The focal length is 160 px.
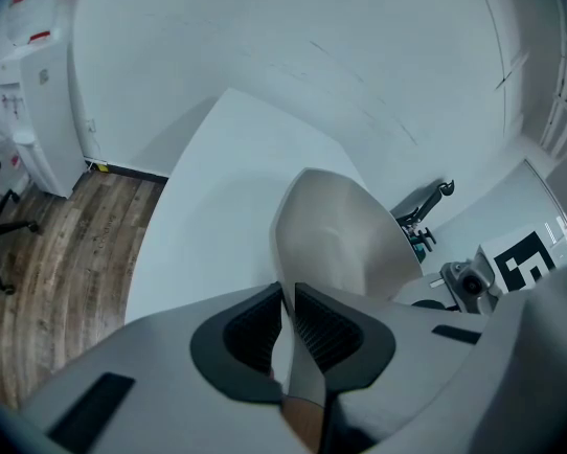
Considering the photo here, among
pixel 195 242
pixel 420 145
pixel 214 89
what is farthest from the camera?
pixel 420 145

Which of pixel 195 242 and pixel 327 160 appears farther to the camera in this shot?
pixel 327 160

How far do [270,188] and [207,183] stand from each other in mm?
113

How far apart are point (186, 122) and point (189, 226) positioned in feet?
2.46

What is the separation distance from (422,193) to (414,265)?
204.3 cm

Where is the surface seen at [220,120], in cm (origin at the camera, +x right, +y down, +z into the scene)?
(-15.3, -24.8, 31.1)

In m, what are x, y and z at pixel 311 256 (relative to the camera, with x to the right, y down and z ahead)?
(0.040, 0.044, 0.229)

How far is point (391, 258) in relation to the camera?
0.26 metres

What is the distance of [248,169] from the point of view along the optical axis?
279 mm

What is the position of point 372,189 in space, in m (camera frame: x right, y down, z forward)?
(0.840, -0.336, 1.330)

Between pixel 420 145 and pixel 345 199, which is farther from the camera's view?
pixel 420 145

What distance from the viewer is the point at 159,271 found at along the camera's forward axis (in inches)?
5.29

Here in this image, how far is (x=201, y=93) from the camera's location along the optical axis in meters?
0.51

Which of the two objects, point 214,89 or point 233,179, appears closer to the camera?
point 233,179

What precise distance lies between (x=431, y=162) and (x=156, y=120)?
7.068 ft

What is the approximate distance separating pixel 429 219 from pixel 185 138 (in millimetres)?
3093

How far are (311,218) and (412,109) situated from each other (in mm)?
1135

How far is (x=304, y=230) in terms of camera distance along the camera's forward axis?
0.23 m

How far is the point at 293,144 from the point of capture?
439 millimetres

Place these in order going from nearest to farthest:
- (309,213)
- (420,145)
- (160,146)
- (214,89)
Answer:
(309,213) → (214,89) → (160,146) → (420,145)

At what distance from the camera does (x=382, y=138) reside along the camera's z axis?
85.0 centimetres

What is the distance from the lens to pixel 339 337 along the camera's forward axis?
67 mm

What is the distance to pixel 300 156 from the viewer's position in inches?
16.61
